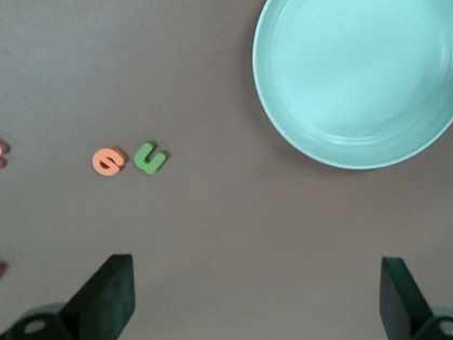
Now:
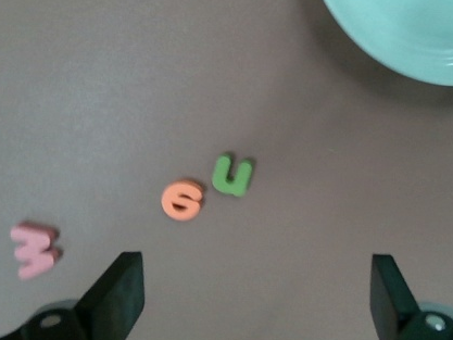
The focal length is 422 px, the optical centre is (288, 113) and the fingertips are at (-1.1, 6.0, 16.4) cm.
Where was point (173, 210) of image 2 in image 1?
[99, 165]
